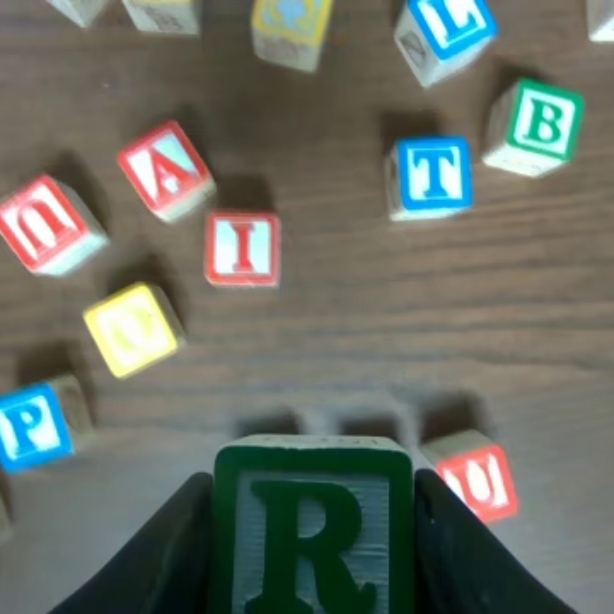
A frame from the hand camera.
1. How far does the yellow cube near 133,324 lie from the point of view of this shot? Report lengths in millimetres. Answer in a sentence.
Judging by eye, the yellow cube near 133,324 is 230 millimeters from the camera.
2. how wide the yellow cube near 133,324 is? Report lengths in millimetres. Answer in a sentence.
In reality, the yellow cube near 133,324 is 33 millimeters wide.
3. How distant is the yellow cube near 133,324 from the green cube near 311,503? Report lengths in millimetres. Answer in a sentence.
From the green cube near 311,503 to the yellow cube near 133,324 it is 167 millimeters.
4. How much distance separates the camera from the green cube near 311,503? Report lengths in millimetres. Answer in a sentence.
From where the picture was taken, the green cube near 311,503 is about 81 millimeters away.
